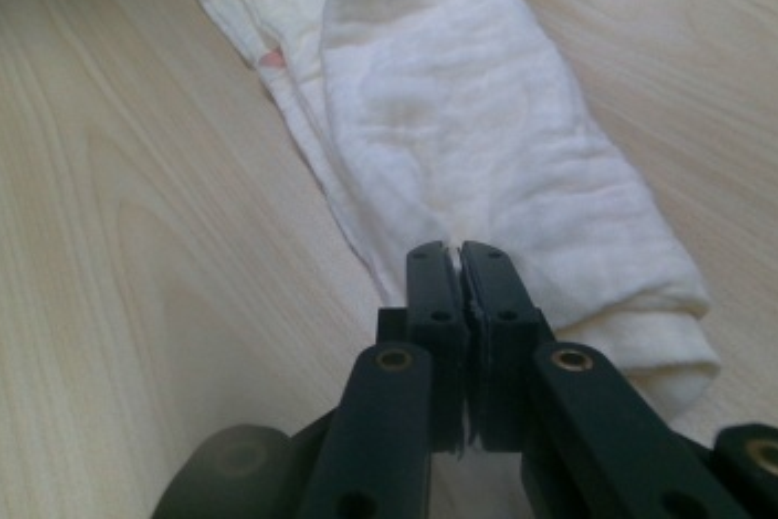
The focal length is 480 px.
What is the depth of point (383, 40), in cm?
13.7
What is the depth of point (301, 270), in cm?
13.1
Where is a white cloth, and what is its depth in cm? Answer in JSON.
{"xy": [458, 149], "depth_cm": 11.2}
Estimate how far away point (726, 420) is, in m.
0.092
